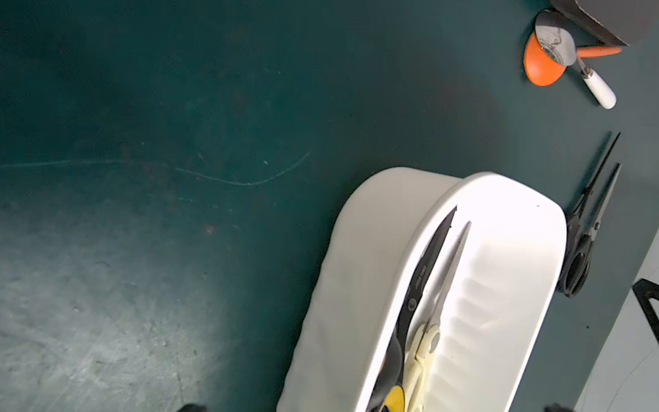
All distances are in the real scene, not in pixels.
Query: What is the direct line distance between the spot at pixel (x=219, y=190) and the spot at pixel (x=27, y=231)? Tell me briefly.
Result: I'd say 5.8 cm.
Query: What is the direct line distance between the spot at pixel (x=589, y=308) and the spot at pixel (x=86, y=407)? Tell me briefly.
Result: I'd say 59.8 cm.
Query: What is the direct line distance between the spot at pixel (x=155, y=261) and the spot at pixel (x=58, y=234)? Tell me briefly.
Result: I'd say 3.1 cm.
Query: How far is the spot at pixel (x=219, y=190) from where the picture was taken? Tell me briefly.
Result: It's 15.8 cm away.
Query: closer to camera: the spot at pixel (x=86, y=407) or the spot at pixel (x=589, y=308)? Tell me briefly.
Result: The spot at pixel (x=86, y=407) is nearer.
